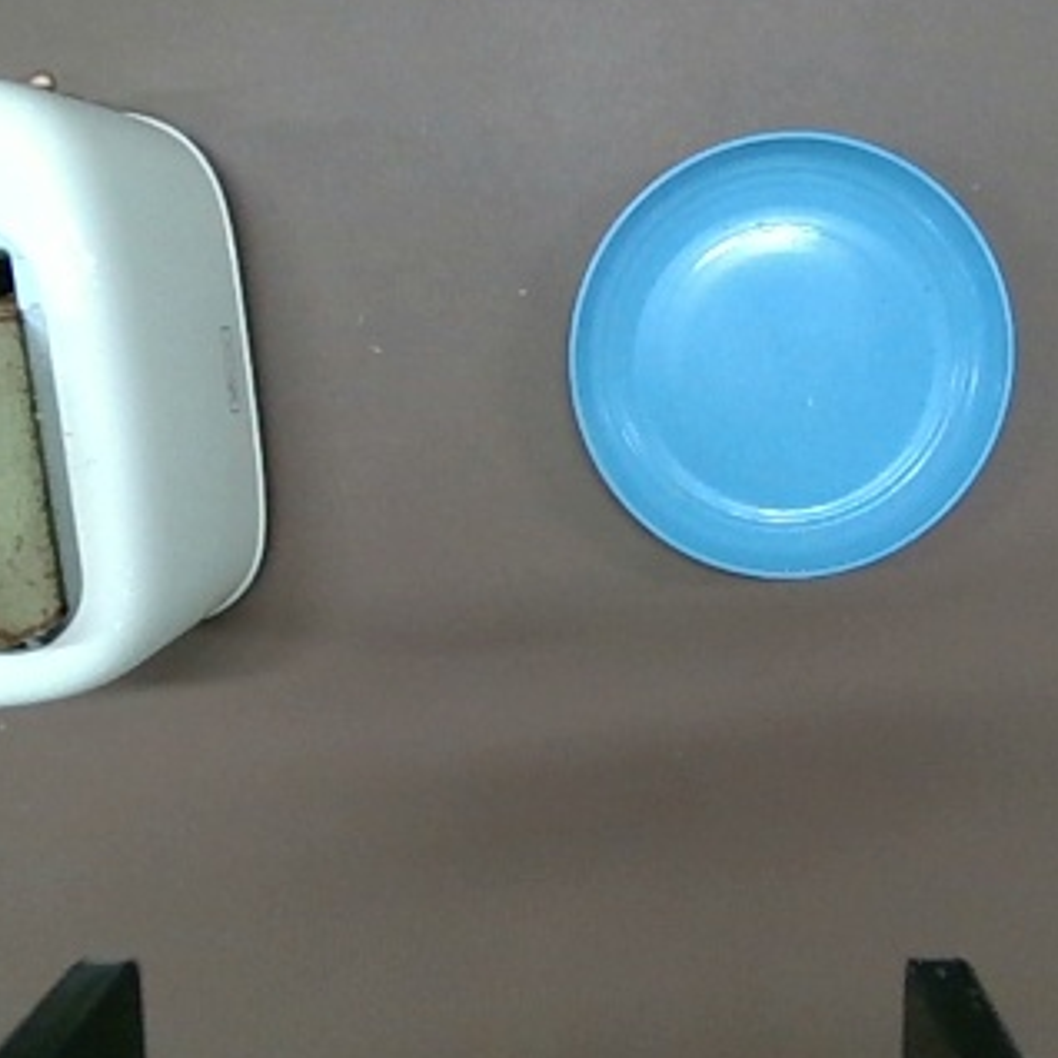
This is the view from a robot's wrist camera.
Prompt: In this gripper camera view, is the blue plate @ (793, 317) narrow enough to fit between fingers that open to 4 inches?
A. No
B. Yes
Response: A

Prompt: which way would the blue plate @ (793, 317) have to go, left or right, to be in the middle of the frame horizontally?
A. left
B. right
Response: A

